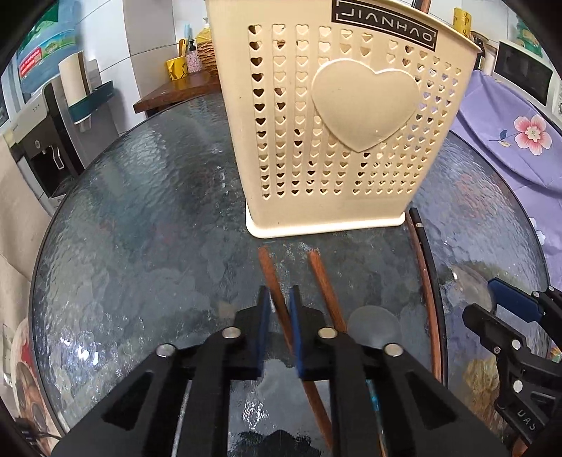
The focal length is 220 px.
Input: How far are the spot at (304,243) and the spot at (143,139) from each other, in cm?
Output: My estimate is 33.1 cm.
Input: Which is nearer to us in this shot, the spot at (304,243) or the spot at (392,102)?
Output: It's the spot at (392,102).
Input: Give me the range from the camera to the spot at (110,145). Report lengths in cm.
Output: Estimated at 29.6 cm.
